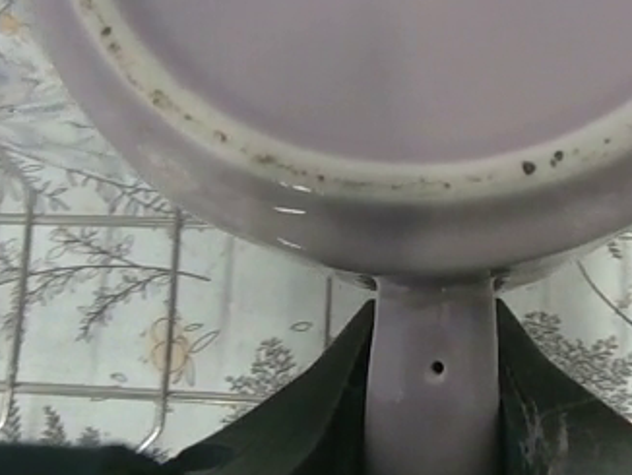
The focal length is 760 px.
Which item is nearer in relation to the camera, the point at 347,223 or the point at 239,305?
the point at 347,223

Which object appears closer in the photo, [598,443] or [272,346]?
[598,443]

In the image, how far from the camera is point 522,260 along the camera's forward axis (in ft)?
0.257

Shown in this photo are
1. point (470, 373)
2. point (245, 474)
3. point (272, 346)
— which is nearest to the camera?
point (245, 474)

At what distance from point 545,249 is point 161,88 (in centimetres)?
4.4

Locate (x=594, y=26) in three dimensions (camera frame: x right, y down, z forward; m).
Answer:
(0.030, -0.023, 0.078)

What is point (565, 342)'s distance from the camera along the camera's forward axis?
205 millimetres

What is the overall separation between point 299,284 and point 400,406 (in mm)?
137

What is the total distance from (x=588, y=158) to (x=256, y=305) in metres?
0.164

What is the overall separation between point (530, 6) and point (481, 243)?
2.7 cm

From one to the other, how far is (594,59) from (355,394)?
5.3 cm

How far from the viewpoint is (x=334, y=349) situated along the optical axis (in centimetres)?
11.5

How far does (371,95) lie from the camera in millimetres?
81

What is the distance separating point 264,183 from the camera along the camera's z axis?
0.080 m

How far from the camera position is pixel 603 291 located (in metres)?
0.204

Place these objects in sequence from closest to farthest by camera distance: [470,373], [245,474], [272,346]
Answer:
[245,474] < [470,373] < [272,346]

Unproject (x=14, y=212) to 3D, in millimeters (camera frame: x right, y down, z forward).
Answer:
(-93, -8, 255)

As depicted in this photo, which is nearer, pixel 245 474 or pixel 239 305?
pixel 245 474

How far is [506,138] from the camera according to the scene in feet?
0.251

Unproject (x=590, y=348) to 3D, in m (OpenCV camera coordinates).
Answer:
(0.076, 0.031, 0.203)

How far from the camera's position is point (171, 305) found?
23.7cm

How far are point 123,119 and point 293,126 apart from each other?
1.9 cm

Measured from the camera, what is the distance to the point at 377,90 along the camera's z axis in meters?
0.081
